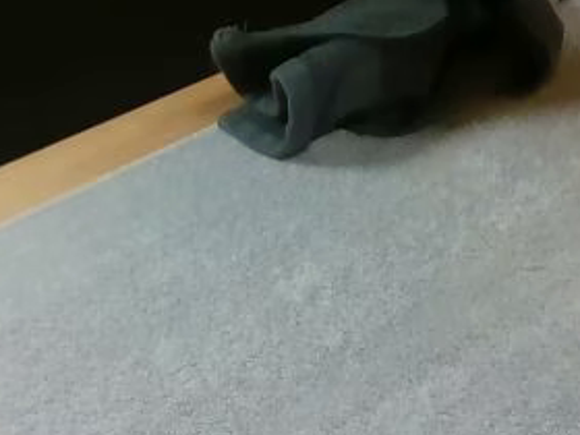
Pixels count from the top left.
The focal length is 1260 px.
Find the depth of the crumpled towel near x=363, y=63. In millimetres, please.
714

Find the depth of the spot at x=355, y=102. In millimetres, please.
723

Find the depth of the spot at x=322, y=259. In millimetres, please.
652

